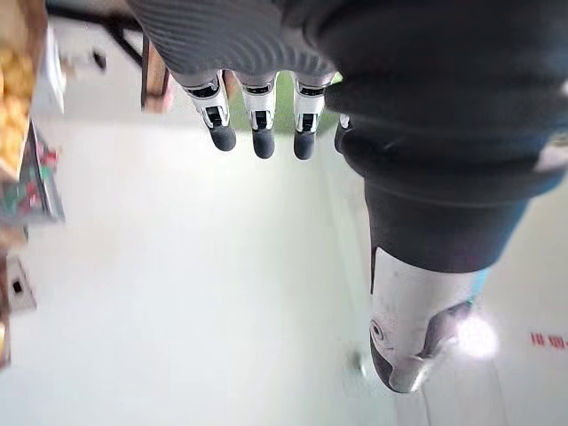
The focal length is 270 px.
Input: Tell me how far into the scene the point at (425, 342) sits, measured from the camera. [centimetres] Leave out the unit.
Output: 11.4
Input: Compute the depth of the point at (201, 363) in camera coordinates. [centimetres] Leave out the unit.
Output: 143.9
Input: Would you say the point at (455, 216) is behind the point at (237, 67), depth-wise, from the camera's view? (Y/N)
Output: N
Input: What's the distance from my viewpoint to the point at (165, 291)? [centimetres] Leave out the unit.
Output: 145.4
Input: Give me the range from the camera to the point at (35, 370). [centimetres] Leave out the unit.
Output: 114.0
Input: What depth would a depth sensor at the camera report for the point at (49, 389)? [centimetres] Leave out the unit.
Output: 114.6
